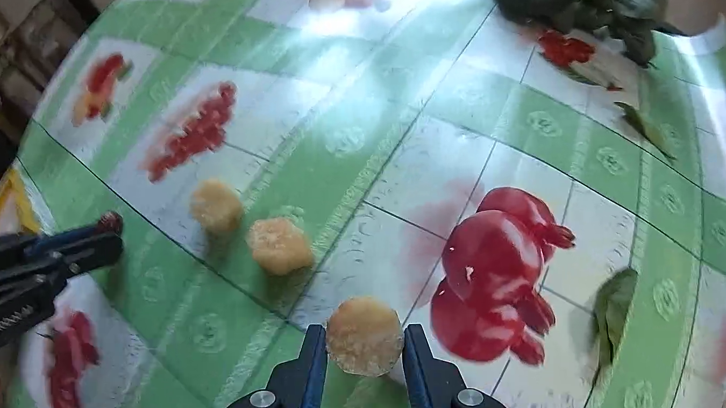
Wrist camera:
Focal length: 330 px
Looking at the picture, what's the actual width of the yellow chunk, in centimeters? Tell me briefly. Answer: About 2.7 cm across.
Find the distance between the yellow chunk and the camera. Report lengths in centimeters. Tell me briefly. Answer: It's 11.1 cm away.
